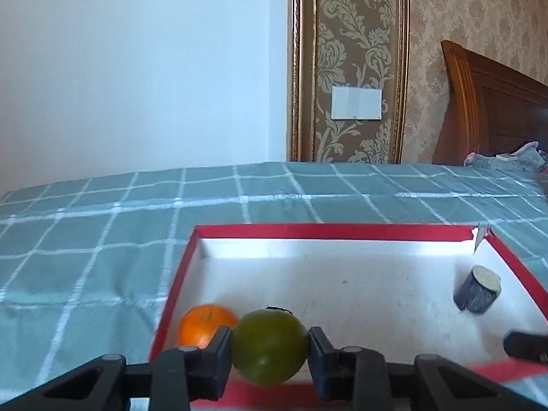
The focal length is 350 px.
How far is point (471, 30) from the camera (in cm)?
99.1
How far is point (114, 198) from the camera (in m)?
0.493
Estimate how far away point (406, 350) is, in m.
0.238
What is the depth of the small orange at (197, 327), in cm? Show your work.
True size ~ 3.8 cm
Edges: (177, 342), (225, 308)
Size in pixels = sqrt((225 - 177)**2 + (342 - 308)**2) = 59 px
Distance = focal length * true size / size in pixels = 350 * 3.8 / 59 = 22.5 cm
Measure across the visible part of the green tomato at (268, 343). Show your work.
True size ~ 3.1 cm
Edges: (262, 309), (276, 383)
Size in pixels = sqrt((276 - 262)**2 + (383 - 309)**2) = 75 px
